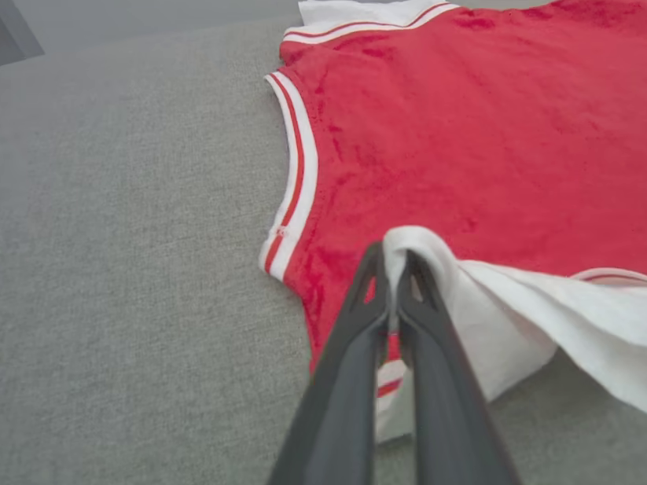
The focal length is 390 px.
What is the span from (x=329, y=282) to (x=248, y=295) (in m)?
0.039

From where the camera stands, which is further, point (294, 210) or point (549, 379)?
point (294, 210)

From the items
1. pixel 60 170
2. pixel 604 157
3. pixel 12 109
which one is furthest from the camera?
pixel 12 109

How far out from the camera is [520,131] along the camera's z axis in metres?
0.223

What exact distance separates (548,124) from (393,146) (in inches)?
4.07

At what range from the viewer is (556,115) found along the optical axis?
0.753ft

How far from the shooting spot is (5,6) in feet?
1.871

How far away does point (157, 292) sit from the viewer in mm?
192

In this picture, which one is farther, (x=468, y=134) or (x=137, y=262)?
(x=468, y=134)

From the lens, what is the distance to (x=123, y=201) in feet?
0.750

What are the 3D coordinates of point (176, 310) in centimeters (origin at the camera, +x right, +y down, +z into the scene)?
(-6.5, 3.0, 18.5)

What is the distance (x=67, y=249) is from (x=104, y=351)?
0.067 m

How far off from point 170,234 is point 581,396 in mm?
206

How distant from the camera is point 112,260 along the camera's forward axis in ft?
0.675

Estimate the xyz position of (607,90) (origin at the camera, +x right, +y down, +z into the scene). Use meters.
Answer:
(0.200, -0.108, 0.240)

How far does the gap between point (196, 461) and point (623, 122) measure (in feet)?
0.980

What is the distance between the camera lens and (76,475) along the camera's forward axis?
0.504 feet

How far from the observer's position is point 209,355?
17.2 cm

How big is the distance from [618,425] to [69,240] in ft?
0.887

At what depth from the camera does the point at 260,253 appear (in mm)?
196

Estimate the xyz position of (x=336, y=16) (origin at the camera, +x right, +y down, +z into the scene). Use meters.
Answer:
(0.012, -0.202, 0.333)

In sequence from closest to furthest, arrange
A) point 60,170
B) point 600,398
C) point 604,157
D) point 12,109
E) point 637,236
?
point 600,398 → point 637,236 → point 604,157 → point 60,170 → point 12,109
